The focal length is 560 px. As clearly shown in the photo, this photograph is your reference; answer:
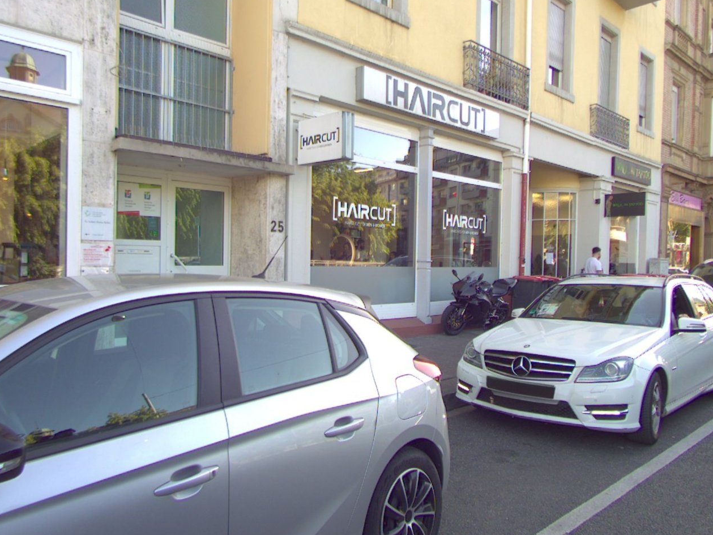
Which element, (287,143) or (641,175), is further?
(641,175)

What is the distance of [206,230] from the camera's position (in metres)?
8.64

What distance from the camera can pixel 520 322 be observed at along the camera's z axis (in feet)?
20.0

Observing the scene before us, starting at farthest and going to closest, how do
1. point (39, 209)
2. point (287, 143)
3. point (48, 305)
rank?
point (287, 143), point (39, 209), point (48, 305)

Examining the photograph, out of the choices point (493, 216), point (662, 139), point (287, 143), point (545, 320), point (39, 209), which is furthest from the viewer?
point (662, 139)

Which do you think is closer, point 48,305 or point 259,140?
point 48,305

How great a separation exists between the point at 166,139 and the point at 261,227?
173 cm

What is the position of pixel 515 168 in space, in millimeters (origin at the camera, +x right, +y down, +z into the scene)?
(3352, -2038, 12446)

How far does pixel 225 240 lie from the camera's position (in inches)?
315

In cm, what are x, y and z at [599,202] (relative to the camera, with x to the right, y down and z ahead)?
(649, -169, 1596)

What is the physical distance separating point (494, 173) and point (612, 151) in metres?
5.82

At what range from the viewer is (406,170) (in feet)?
33.2

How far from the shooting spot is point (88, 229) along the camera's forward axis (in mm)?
5843

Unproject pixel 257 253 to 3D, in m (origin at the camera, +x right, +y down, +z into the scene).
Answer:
(-1.40, -0.19, 7.80)

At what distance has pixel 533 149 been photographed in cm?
1299

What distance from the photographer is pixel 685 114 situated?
68.8 feet

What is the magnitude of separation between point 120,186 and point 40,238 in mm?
1254

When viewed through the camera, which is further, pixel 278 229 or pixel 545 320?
pixel 278 229

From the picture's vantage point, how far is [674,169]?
19740mm

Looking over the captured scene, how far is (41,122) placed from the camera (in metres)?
6.94

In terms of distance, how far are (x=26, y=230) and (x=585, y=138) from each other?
13008mm

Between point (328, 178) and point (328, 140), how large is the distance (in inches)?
318

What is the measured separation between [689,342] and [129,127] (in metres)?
6.60
